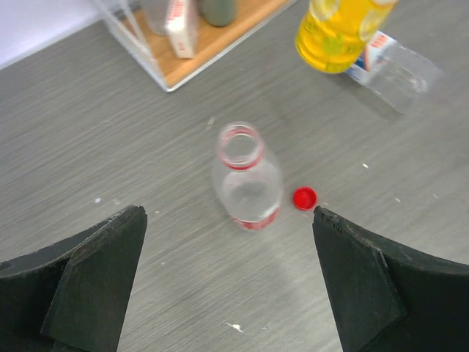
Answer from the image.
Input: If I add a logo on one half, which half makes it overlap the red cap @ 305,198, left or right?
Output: Right.
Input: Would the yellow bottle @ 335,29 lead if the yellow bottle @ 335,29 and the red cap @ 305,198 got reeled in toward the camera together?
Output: Yes.
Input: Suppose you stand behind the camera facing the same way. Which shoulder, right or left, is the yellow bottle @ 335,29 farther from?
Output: Left.
